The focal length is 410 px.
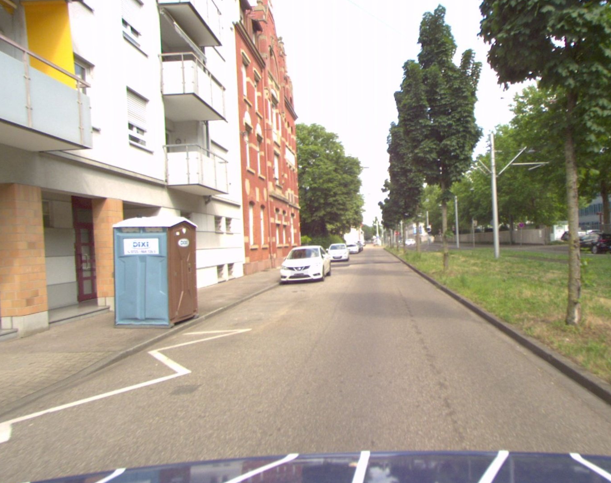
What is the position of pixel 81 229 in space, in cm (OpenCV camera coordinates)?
(-596, -31, 1233)

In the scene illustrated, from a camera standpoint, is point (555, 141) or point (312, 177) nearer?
point (555, 141)

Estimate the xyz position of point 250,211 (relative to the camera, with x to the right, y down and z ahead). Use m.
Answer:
(-2.70, -1.62, 22.90)

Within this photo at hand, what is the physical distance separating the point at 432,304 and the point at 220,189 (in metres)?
8.75

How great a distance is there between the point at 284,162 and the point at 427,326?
79.9 ft

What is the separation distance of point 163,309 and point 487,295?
7.56m

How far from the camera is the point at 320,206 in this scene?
2080 inches

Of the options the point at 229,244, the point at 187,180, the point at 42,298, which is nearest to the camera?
the point at 42,298

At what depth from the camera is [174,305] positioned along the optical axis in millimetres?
8648

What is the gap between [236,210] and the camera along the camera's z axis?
20.2 meters

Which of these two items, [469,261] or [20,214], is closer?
[20,214]

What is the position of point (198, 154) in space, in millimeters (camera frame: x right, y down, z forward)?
(-3818, -3261, 16228)

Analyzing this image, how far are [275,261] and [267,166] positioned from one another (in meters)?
5.92

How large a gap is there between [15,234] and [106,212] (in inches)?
103

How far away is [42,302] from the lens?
8752mm

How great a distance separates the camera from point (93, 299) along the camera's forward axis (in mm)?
12591

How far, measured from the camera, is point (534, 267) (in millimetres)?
16258

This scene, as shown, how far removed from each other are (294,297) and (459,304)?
18.1 feet

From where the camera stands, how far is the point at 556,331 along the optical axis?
18.1 ft

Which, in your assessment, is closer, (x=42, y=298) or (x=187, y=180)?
(x=42, y=298)

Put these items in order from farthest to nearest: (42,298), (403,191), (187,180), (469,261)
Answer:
(403,191)
(469,261)
(187,180)
(42,298)

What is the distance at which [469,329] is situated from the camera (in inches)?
280

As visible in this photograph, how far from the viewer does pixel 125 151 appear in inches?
456
